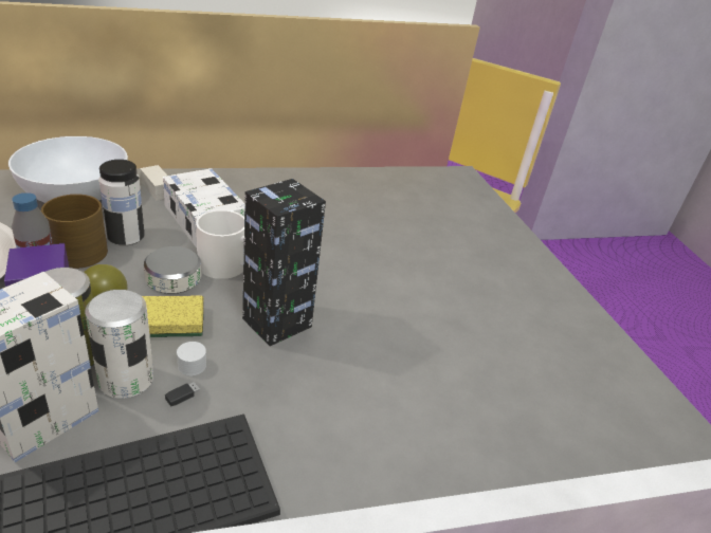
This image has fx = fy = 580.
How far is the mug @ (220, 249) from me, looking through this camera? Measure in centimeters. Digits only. 87.1
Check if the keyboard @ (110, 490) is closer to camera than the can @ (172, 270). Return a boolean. True
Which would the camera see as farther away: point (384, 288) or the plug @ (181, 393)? point (384, 288)
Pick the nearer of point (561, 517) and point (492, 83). point (561, 517)
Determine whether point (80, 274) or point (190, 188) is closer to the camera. point (80, 274)
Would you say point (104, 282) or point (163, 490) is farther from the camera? point (104, 282)
